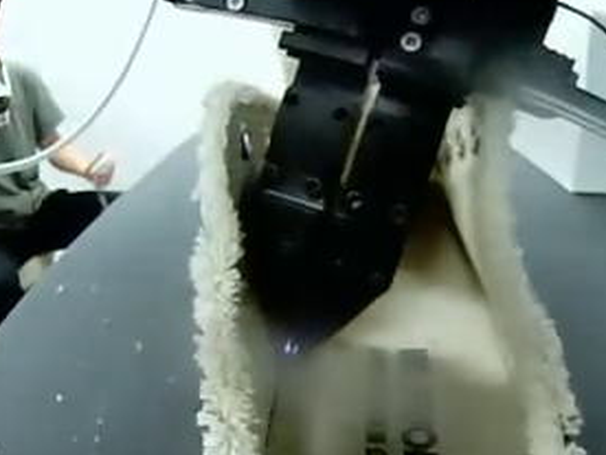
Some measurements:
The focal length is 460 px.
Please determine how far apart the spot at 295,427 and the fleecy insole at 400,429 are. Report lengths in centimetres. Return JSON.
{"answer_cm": 2.7}
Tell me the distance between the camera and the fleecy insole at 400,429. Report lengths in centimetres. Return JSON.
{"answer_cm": 10.6}
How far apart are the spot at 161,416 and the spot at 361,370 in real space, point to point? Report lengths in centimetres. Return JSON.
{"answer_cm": 7.8}
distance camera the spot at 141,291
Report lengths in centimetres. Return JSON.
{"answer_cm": 24.1}
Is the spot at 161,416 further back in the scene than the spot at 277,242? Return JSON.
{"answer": true}
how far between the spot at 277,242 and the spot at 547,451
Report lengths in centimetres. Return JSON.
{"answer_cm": 8.5}
